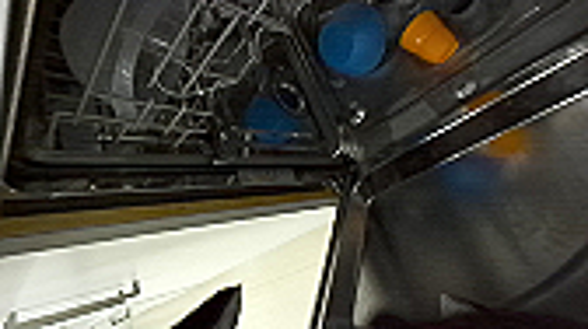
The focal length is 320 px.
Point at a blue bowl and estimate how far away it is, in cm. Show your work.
Location: (351, 36)
Endpoints: (320, 40), (383, 40)
Apparent span = 383 - 320 = 63 px
Actual span ≈ 12.8 cm
Depth = focal length * actual span / apparent span = 320 * 12.8 / 63 = 65.0 cm
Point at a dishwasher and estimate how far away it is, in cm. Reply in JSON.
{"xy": [141, 85], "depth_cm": 35.3}
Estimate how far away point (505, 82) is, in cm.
46.1
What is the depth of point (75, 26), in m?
0.316
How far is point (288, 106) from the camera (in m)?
0.675
